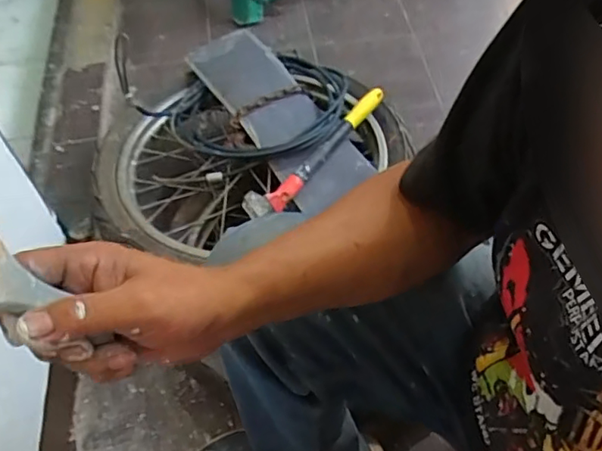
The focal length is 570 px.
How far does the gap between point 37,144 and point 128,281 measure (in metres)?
1.056

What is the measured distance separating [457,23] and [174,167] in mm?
843

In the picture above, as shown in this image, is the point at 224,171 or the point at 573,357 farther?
the point at 224,171

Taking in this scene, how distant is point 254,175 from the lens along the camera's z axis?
909 mm

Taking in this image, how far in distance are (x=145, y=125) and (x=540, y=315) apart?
864 millimetres

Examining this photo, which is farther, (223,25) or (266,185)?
(223,25)

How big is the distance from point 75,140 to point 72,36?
0.371 metres

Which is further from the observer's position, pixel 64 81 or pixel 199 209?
pixel 64 81

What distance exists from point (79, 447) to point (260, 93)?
2.130 feet

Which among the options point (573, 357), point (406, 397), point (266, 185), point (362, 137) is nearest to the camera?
point (573, 357)

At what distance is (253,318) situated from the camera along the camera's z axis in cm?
36.4

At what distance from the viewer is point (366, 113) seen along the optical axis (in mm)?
950

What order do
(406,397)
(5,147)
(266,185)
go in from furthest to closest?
(266,185) → (5,147) → (406,397)

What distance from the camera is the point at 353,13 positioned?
143.1cm

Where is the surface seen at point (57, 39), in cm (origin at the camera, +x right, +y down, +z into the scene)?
(-60.8, -46.5, 141.6)

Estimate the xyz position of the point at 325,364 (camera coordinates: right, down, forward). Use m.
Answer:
(0.020, 0.114, 0.464)

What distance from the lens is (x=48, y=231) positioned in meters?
0.943

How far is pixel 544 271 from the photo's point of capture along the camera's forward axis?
0.313m

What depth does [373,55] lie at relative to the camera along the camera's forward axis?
1348 mm

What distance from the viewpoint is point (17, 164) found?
0.819 m

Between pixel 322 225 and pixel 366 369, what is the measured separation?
14.3cm

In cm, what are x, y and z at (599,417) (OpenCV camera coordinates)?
(15.5, 9.9, 29.4)

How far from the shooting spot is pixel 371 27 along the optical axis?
1.396 meters
